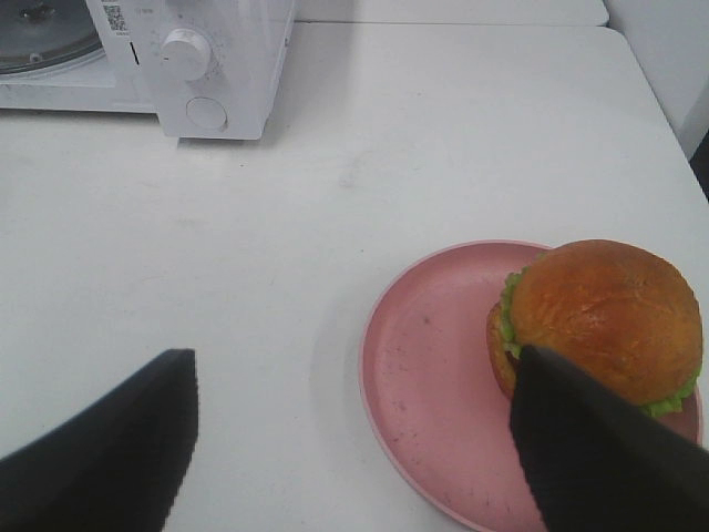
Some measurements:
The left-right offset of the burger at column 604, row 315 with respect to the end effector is 128 mm to the right.
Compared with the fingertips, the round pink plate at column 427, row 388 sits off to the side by 53 mm to the right.
